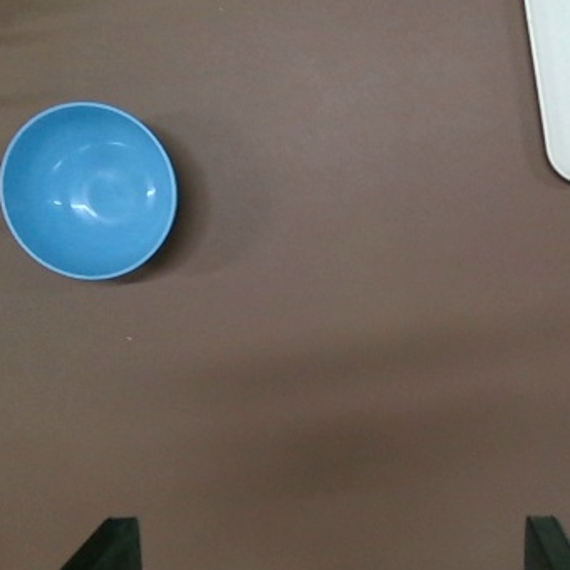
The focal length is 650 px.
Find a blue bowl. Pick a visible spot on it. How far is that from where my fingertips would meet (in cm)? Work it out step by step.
Where the fingertips would meet: pixel (335, 531), depth ≈ 16.4 cm
Blue bowl: pixel (86, 181), depth ≈ 53.5 cm
Ahead = object depth - fingertip depth = 53.5 - 16.4 = 37.1 cm
Right of the fingertips ≈ -22.9 cm
Down from the fingertips ≈ -14.8 cm
Straight-line distance = √(ahead² + right² + down²) = √(37.1² + (-22.9)² + (-14.8)²) = 46.0 cm
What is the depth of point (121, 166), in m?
0.533
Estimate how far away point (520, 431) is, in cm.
57.6
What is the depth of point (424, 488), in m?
0.580
